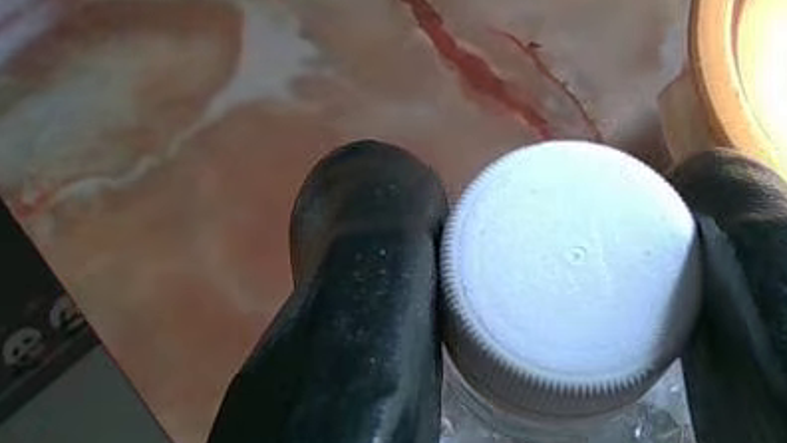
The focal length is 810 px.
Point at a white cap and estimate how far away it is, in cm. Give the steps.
Pixel: (569, 251)
Endpoints: (571, 142), (571, 416)
Apparent size = 416 - 142 = 274 px
Physical size ≈ 3.0 cm
Distance from the camera = focal length * physical size / apparent size = 810 * 3.0 / 274 = 8.9 cm
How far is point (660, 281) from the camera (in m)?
0.084
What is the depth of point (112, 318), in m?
0.231
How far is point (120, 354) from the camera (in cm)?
22.6
